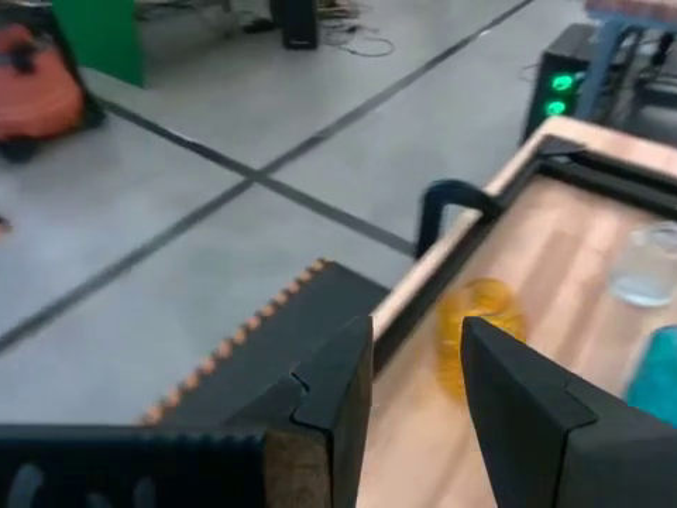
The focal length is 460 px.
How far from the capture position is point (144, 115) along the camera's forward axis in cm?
266.9

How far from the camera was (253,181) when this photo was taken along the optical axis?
7.058 ft

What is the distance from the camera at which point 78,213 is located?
2036 millimetres

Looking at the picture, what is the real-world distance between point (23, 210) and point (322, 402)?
7.915 feet

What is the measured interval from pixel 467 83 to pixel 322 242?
5.597 ft

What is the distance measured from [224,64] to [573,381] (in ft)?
11.284

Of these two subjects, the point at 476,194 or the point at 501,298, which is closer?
the point at 501,298

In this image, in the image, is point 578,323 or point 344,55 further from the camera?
point 344,55

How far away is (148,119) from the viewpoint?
264.0 centimetres

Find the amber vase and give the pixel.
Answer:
[454,336]

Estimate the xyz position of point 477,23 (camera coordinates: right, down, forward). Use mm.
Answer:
(1153, -1912, 3690)

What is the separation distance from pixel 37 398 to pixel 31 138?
1.561 meters

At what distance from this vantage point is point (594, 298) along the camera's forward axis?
1.494ft

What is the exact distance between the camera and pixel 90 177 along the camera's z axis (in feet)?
7.327

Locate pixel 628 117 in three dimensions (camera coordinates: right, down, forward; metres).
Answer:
(1.440, -0.678, 2.135)

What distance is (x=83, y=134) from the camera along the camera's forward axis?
2538mm

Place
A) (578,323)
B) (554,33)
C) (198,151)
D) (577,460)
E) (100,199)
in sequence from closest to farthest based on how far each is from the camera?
1. (577,460)
2. (578,323)
3. (100,199)
4. (198,151)
5. (554,33)

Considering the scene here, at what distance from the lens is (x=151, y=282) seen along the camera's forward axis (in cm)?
170.4
